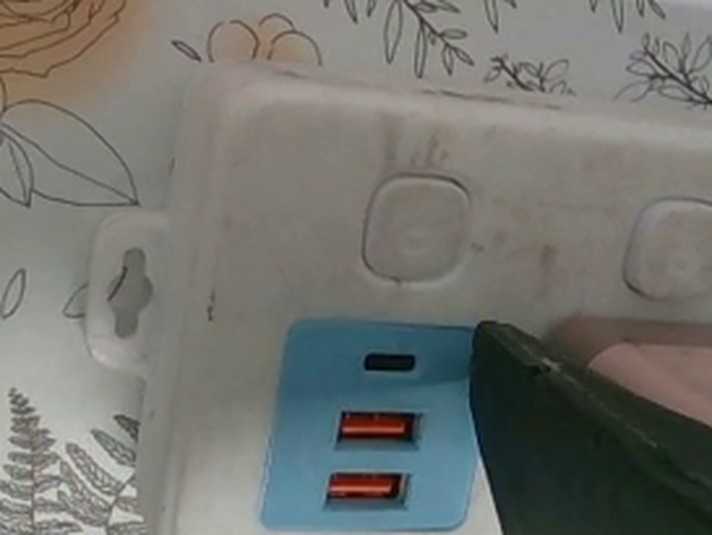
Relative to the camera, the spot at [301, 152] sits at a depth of 13.7 cm.
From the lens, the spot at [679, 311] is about 16.5 cm away.
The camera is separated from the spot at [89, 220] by 16.2 cm.
